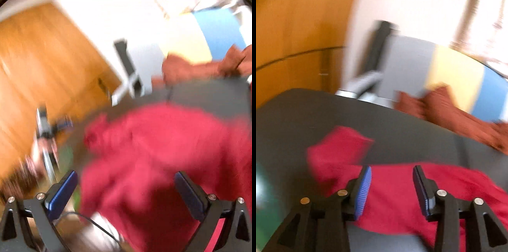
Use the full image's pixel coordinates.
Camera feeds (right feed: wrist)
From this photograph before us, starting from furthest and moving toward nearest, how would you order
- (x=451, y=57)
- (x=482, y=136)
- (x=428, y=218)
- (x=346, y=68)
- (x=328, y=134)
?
(x=346, y=68)
(x=451, y=57)
(x=482, y=136)
(x=328, y=134)
(x=428, y=218)

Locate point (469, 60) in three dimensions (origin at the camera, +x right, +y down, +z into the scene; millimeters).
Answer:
(663, -527, 747)

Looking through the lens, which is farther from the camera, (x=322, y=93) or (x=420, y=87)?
(x=420, y=87)

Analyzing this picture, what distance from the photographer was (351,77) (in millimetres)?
1341

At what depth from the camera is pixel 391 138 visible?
1.231ft

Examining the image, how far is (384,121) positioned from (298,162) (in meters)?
0.291

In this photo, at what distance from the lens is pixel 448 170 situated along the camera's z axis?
0.271m

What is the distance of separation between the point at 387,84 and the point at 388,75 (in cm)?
7.8

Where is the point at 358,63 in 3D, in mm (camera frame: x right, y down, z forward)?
(-256, -664, 1241)

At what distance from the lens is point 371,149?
329mm

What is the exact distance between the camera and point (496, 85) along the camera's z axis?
0.725 metres

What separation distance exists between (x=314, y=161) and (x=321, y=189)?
0.074 meters

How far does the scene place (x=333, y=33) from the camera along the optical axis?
2.798 feet

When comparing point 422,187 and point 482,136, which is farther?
point 482,136

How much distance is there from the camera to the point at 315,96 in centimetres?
50.2

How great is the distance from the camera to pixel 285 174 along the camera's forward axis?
8.67 inches

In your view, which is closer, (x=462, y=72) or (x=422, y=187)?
(x=422, y=187)

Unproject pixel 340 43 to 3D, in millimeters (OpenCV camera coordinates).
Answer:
(-412, -800, 1023)

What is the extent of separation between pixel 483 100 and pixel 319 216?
1.161 m

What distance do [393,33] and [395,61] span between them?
1.026 feet

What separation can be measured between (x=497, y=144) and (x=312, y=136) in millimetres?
779

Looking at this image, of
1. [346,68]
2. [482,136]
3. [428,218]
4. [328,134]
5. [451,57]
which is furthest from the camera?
[346,68]

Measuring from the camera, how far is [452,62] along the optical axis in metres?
0.786
